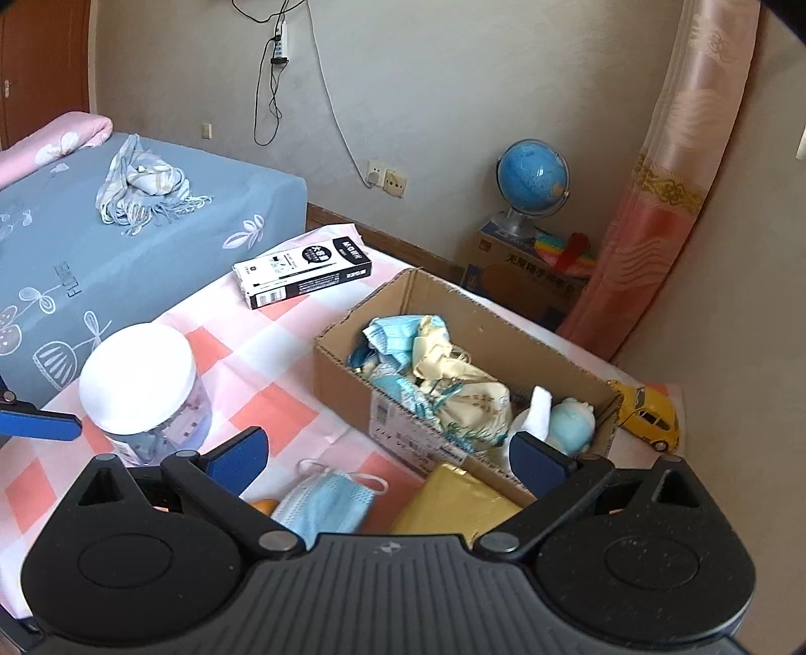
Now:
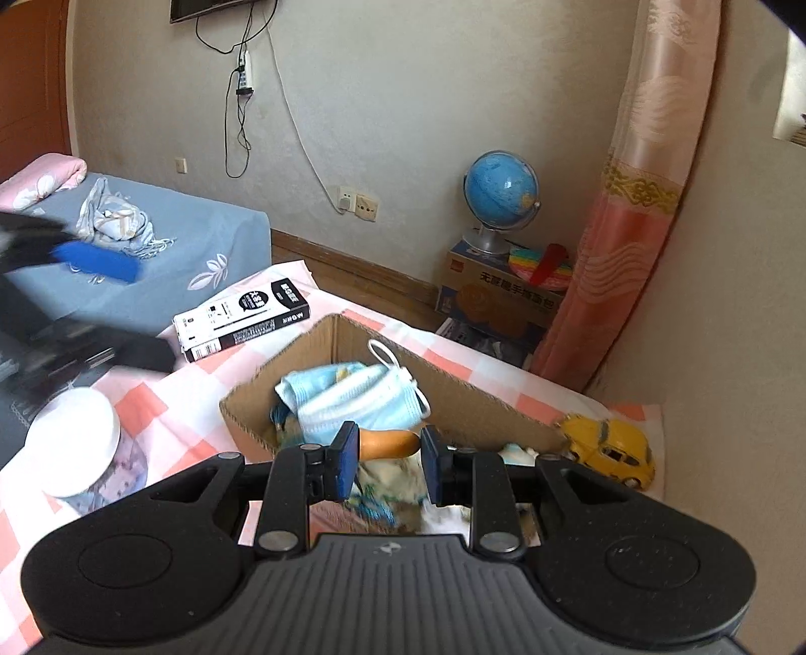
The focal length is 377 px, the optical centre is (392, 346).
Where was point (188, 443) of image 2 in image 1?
[257, 386]
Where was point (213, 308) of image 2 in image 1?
[275, 258]
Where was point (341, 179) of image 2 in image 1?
[372, 153]
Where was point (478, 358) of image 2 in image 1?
[528, 325]
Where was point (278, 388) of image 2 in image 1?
[367, 331]
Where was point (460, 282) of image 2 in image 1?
[487, 262]
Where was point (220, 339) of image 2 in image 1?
[286, 287]
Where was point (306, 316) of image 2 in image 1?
[368, 273]
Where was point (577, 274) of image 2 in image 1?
[602, 263]
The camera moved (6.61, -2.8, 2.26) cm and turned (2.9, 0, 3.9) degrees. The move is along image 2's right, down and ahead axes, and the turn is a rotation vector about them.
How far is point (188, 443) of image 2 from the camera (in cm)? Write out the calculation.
Same point in image 1: (257, 386)
Lens distortion: too large to triangulate
Depth ≈ 29.6 cm
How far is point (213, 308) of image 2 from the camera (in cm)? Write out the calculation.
Same point in image 1: (275, 258)
Lens distortion: too large to triangulate
Depth ≈ 40.5 cm
